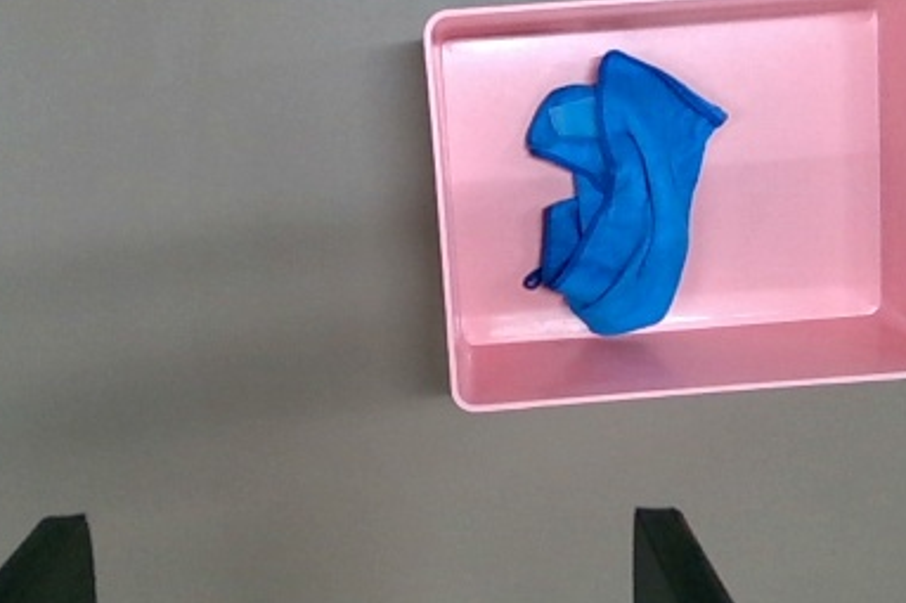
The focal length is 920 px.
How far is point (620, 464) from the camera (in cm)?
66.8
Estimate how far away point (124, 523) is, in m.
0.68
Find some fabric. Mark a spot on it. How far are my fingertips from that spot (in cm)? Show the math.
Where the fingertips would meet: at (364, 528), depth: about 16.4 cm
Fabric: at (618, 216), depth: about 61.1 cm
Forward = object depth - fingertip depth = 61.1 - 16.4 = 44.7 cm
Right of the fingertips: about 14.0 cm
Down from the fingertips: about -4.6 cm
Straight-line distance = sqrt(forward^2 + right^2 + down^2) = sqrt(44.7^2 + 14.0^2 + (-4.6)^2) = 47.1 cm
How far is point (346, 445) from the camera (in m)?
0.67
